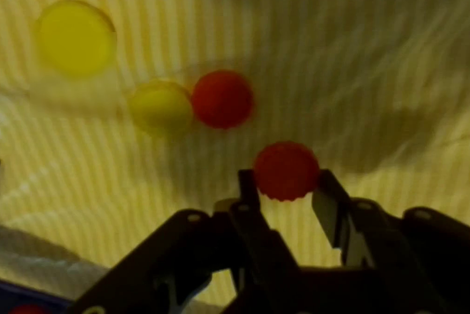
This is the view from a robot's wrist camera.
Need depth of the red disc at (286,169) from the camera. Give it in cm. Answer: 15.8
Before I do anything, I need to know how wide the red disc at (286,169) is. Give it in cm. Answer: 3.0
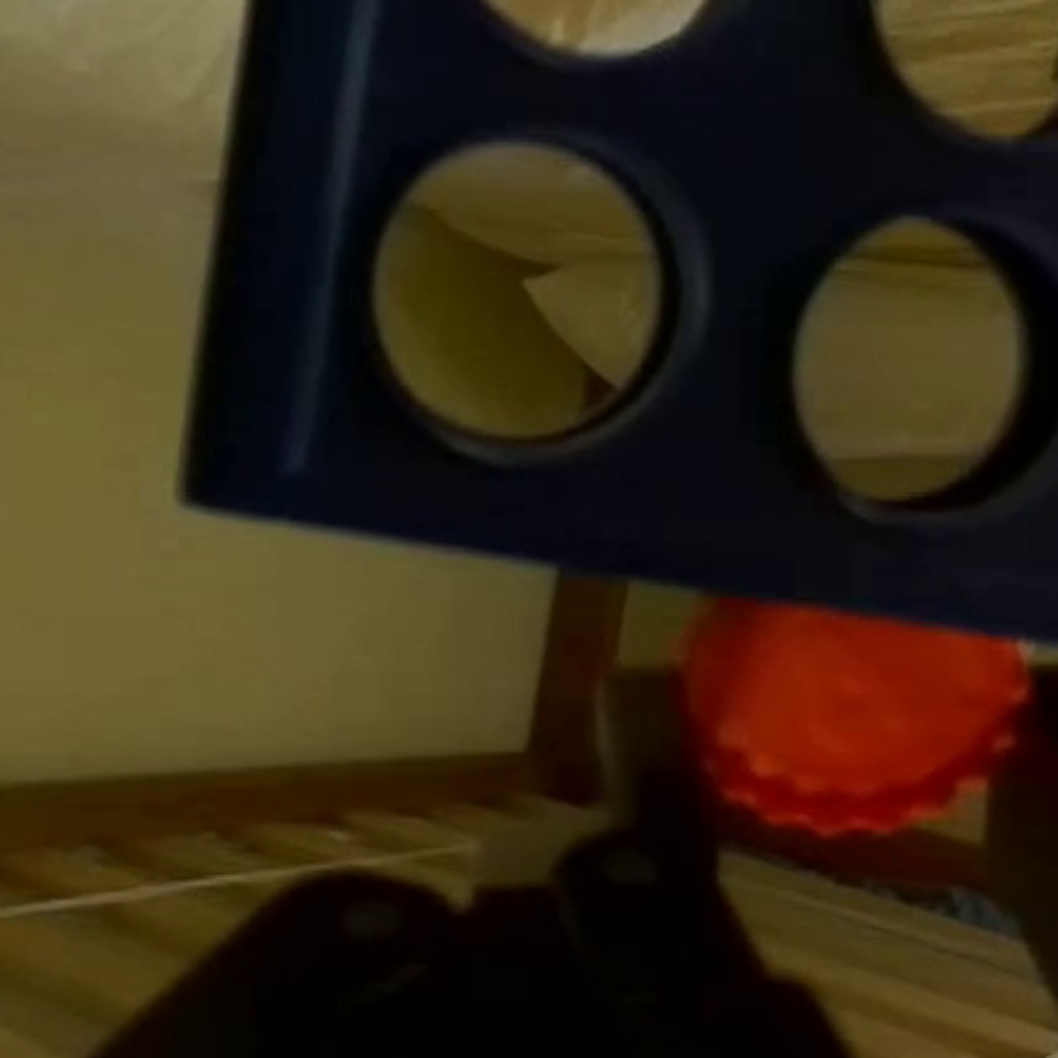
Need depth of the orange disc at (851,712) from the camera. Give it in cm. Answer: 15.6
Before I do anything, I need to know how wide the orange disc at (851,712) is. Give it in cm. Answer: 1.9
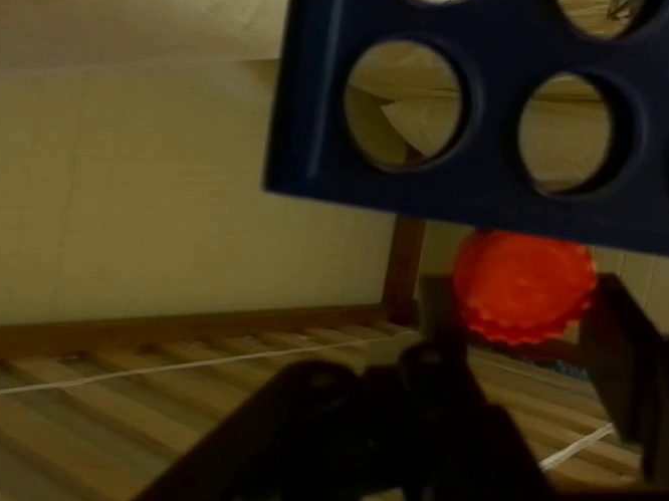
Need depth of the orange disc at (522,275) from the camera. Give it in cm. Answer: 15.6
